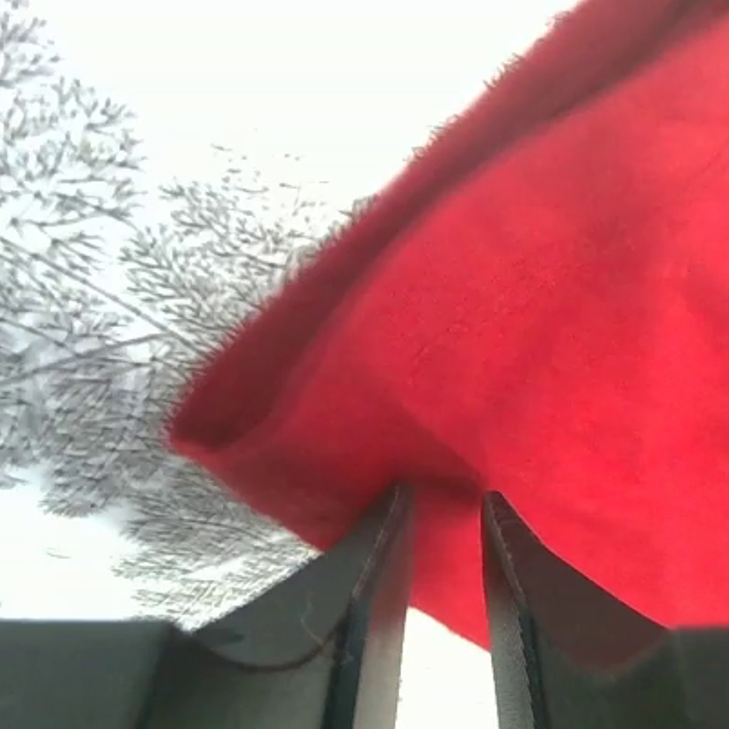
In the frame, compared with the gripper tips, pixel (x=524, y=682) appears lower.
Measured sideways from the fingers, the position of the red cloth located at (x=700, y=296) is 5 cm to the right.
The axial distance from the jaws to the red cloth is 3 cm.
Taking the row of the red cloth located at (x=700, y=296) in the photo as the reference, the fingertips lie below it.
